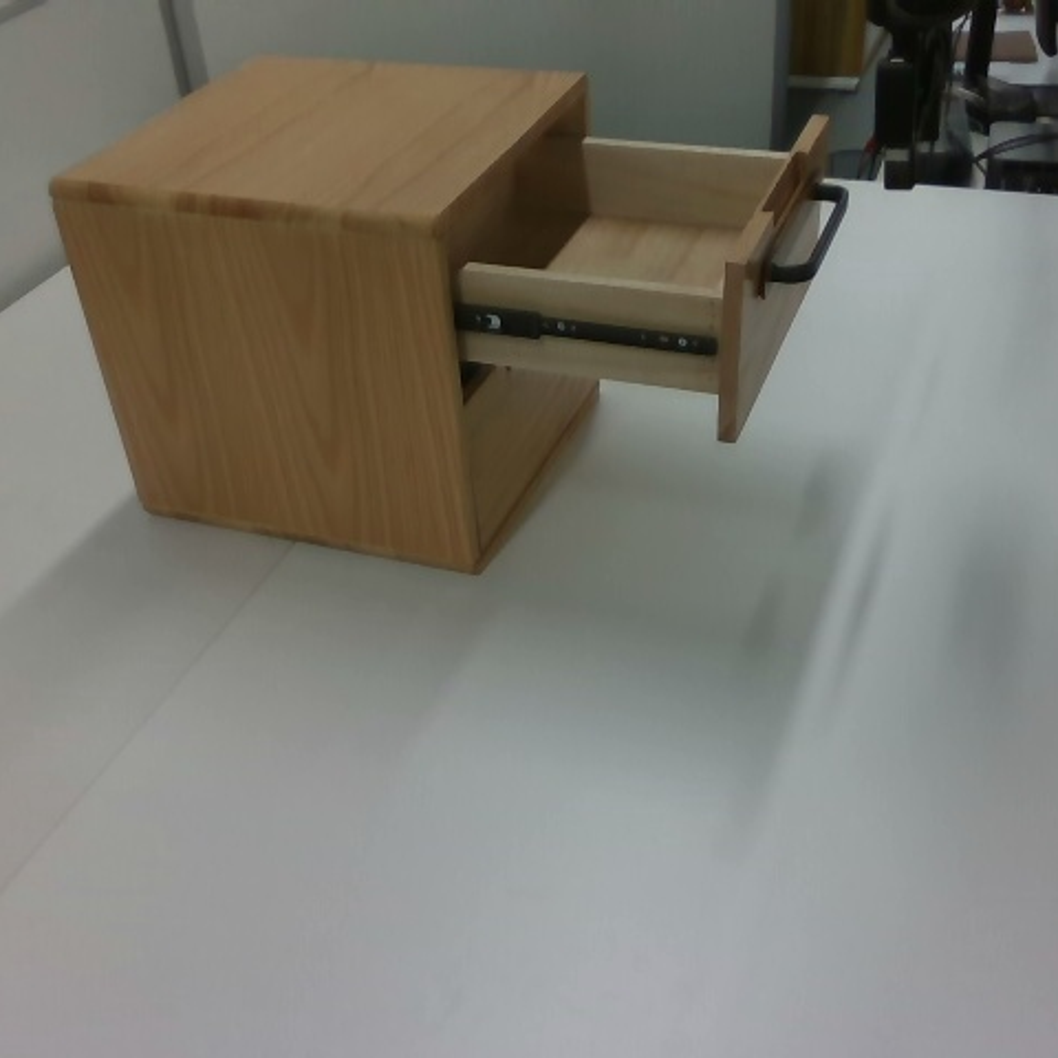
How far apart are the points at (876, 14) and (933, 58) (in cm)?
5.4
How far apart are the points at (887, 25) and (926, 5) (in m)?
0.03
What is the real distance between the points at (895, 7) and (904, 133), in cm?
8.7
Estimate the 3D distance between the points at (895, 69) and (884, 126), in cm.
4.4
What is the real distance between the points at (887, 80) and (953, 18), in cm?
6.4
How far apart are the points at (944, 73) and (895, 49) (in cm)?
8.3
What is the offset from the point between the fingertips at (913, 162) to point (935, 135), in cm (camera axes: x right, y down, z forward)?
2.5, -2.8, 2.4
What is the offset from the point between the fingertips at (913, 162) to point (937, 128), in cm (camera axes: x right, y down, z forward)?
2.5, -3.2, 2.0
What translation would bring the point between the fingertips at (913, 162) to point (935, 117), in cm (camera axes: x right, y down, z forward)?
2.2, -3.9, 1.5
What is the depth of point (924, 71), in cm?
98.6
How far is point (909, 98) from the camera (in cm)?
95.5
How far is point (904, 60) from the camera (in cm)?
94.8
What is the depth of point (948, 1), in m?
0.95
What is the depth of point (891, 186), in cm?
102.2
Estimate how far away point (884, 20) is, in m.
0.97
